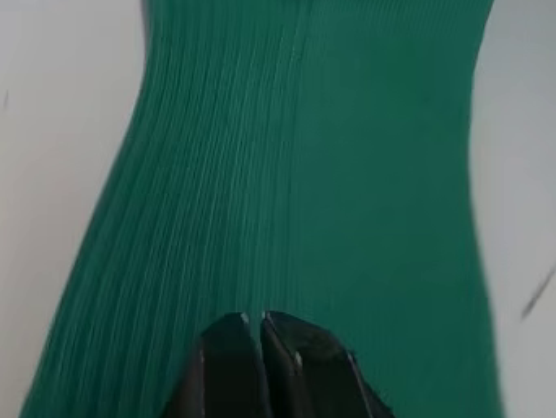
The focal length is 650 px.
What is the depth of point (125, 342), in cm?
10.6
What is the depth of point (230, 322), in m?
0.084
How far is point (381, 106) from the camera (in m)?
0.144
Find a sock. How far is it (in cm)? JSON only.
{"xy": [290, 174], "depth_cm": 13.0}
